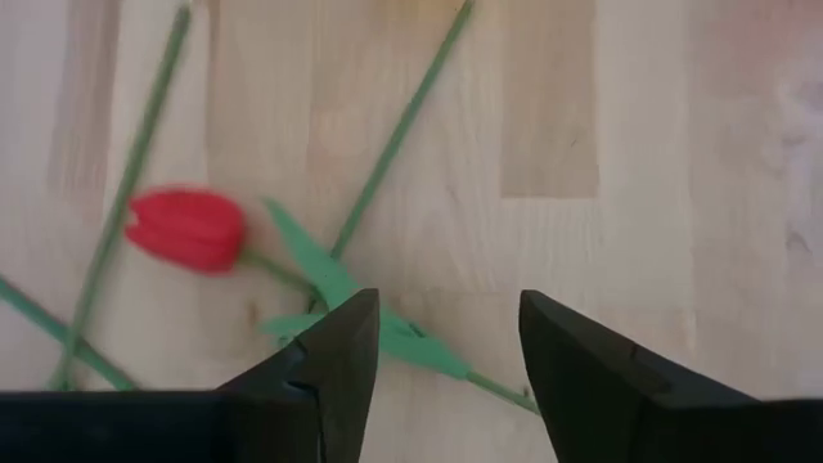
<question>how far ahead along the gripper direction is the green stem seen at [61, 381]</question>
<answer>2.1 inches</answer>
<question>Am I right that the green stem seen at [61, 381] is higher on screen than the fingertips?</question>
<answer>no</answer>
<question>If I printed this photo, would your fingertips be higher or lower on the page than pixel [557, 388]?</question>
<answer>higher</answer>
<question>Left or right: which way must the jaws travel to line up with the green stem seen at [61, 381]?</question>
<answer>left</answer>
